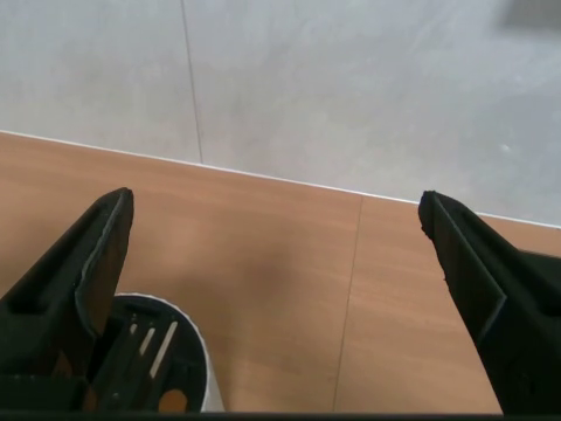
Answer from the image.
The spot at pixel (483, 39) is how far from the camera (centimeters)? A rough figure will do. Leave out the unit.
49

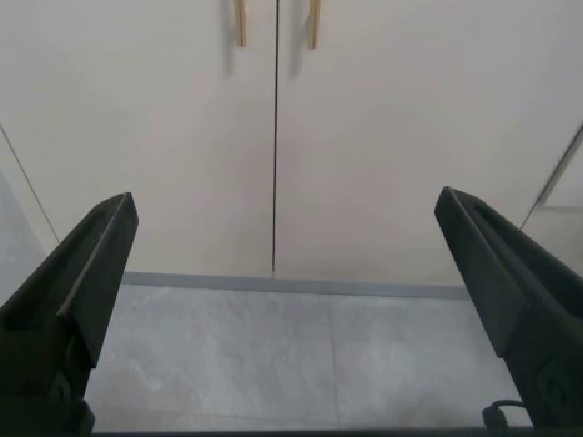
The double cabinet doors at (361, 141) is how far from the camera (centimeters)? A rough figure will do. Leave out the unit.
52

